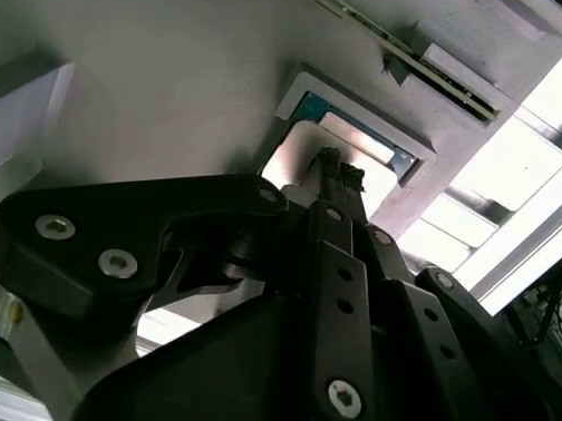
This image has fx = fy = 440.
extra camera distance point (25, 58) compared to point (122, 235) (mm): 67
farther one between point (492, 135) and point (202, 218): point (492, 135)
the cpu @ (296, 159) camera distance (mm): 156
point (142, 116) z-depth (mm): 165
